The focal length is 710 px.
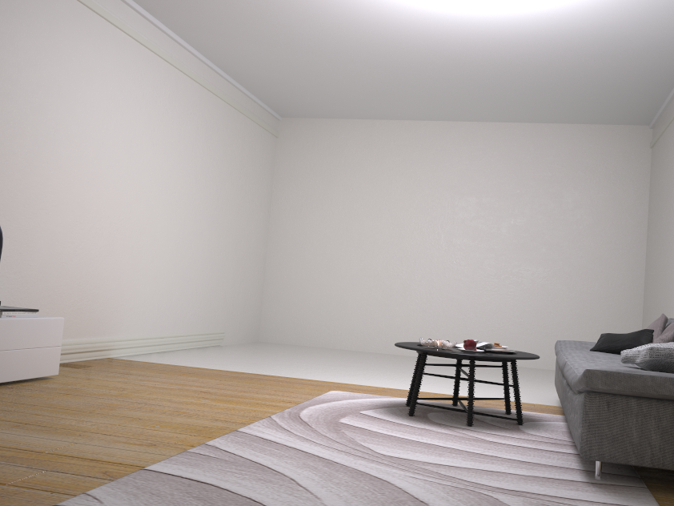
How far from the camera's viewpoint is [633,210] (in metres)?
8.88

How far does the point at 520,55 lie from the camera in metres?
6.87

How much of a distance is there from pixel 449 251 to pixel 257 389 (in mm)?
4865

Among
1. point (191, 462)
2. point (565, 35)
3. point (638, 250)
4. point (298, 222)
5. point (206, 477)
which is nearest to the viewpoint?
point (206, 477)

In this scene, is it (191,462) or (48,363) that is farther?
(48,363)

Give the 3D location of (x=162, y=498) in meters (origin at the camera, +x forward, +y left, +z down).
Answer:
(2.38, 0.58, 0.81)

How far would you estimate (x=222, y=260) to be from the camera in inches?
343

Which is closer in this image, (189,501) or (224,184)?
(189,501)

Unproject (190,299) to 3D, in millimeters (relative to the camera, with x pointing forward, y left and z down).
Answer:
(7967, 1629, 520)

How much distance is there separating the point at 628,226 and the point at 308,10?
509 centimetres

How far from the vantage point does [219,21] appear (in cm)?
672

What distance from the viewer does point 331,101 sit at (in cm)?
914

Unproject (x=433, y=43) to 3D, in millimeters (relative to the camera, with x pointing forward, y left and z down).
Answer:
(6773, -926, -2010)

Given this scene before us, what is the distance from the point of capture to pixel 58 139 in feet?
18.6

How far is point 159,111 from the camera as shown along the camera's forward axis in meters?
7.09

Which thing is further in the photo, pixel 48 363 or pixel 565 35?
pixel 565 35

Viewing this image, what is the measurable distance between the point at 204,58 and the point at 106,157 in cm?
208

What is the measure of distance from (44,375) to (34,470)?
2.37 metres

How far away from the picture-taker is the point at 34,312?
478 centimetres

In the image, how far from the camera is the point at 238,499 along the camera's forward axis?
243 centimetres

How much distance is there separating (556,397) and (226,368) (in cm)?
294

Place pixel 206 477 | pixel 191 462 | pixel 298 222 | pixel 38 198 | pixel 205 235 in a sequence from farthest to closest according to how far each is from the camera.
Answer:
pixel 298 222, pixel 205 235, pixel 38 198, pixel 191 462, pixel 206 477

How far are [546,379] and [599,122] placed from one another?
3.52 m
